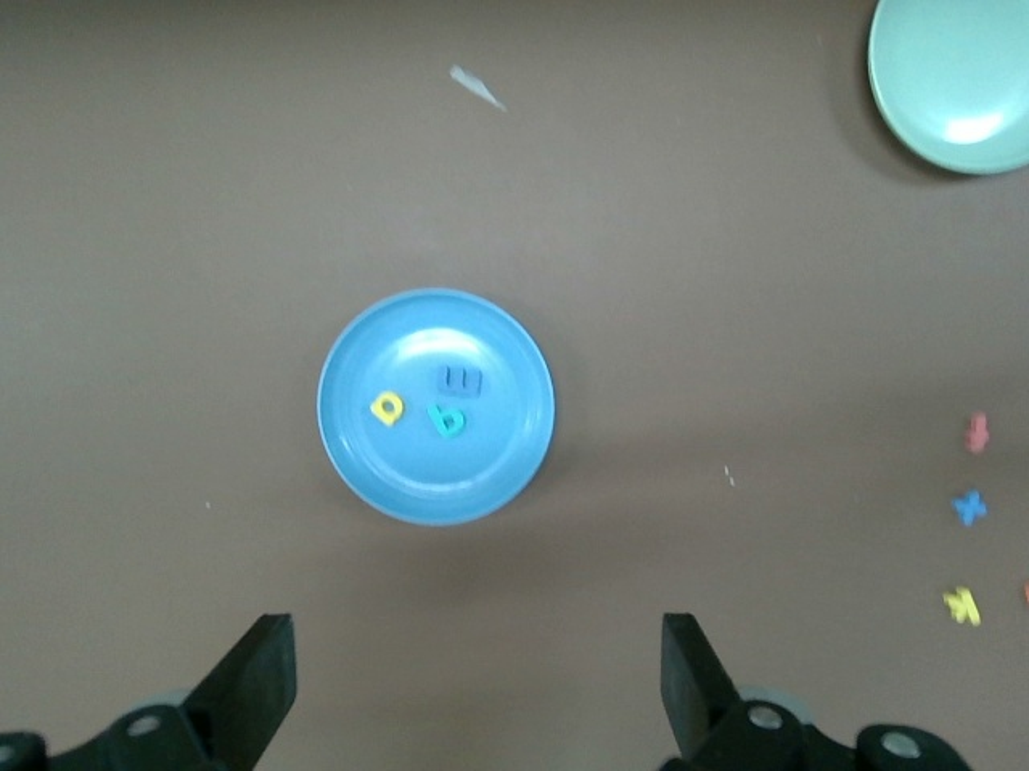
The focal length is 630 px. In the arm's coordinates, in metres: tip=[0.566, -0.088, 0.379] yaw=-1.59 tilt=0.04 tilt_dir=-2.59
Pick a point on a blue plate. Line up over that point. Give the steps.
Blue plate: at (434, 389)
Spot straight below the gripper: (497, 410)
Error right in the image ≈ -0.053 m
Error up in the image ≈ 0.019 m
Image right, in the arm's axes = (cos(yaw), sin(yaw)) = (cos(-1.59), sin(-1.59)) = (-0.019, -1.000)
Image up, in the arm's axes = (-sin(yaw), cos(yaw)) = (1.000, -0.019)
Move = error right · image right + error up · image up = -0.053 · (-0.019, -1.000) + 0.019 · (1.000, -0.019) = (0.020, 0.053) m
Goal = tip + move = (0.566, -0.088) + (0.020, 0.053) = (0.586, -0.035) m
Distance to move = √(0.020² + 0.053²) = 0.057 m
Lined up before the move (within 0.02 m)? 0.057 ≥ 0.02, so no
